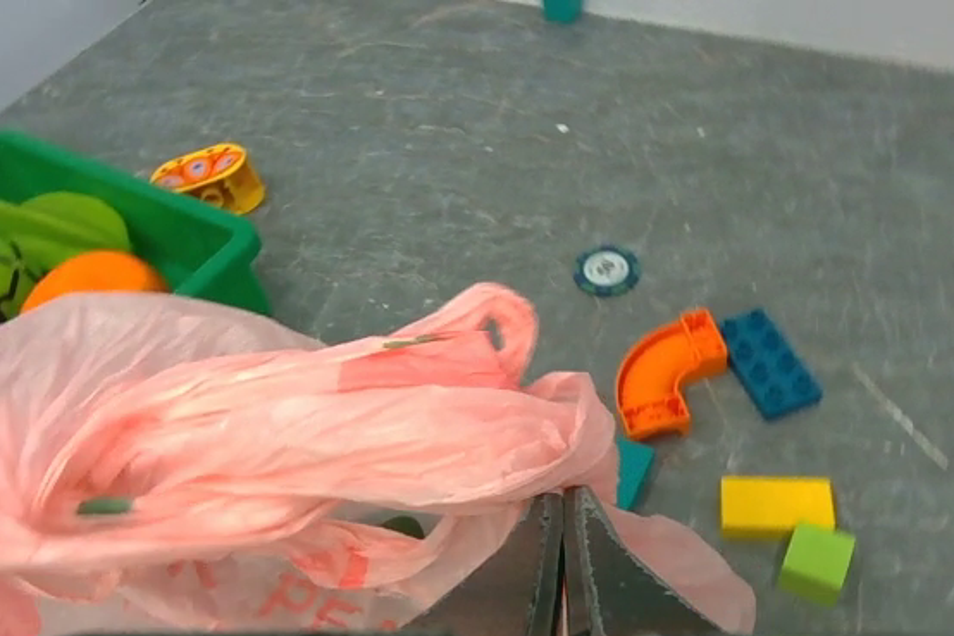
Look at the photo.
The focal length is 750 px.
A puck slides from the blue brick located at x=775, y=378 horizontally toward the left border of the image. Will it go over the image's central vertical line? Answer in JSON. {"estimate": "yes"}
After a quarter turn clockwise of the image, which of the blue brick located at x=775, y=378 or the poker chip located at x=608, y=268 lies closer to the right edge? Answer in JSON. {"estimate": "the poker chip"}
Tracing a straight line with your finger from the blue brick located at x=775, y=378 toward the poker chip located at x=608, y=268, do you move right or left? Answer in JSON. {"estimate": "left"}
